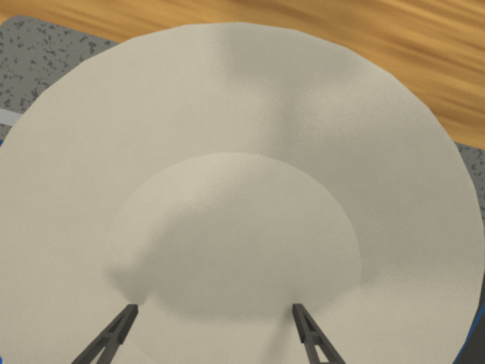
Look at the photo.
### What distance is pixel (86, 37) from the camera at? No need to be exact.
12 cm.

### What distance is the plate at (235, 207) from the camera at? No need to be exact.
14 cm.

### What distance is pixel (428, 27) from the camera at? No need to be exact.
12 cm.

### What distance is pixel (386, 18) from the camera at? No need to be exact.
12 cm.

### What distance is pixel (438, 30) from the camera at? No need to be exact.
12 cm.

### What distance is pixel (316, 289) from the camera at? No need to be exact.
15 cm.

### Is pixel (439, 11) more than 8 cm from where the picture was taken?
Yes.

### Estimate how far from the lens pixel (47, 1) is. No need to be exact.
12 cm.

